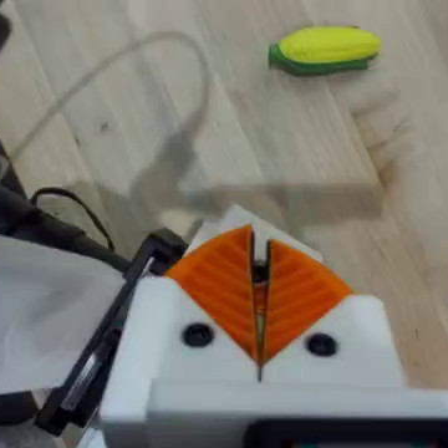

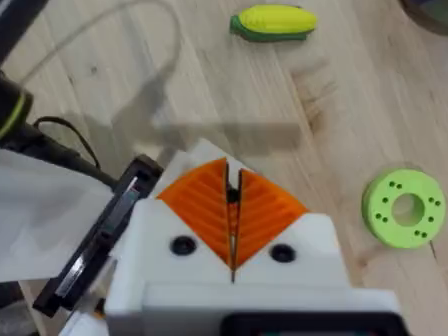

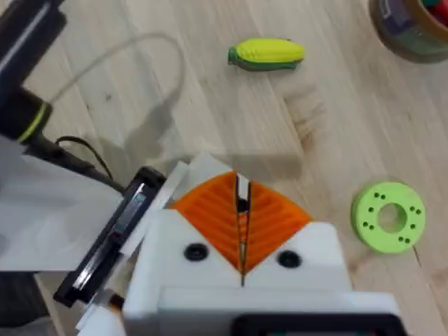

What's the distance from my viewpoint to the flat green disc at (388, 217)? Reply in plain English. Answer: The estimated depth of the flat green disc at (388, 217) from the camera is 43.5 centimeters.
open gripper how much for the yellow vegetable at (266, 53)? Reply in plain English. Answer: The breadth of the yellow vegetable at (266, 53) is about 3.7 centimeters.
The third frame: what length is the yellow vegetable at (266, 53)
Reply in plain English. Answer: The maximum extent of the yellow vegetable at (266, 53) is roughly 9.2 centimeters.
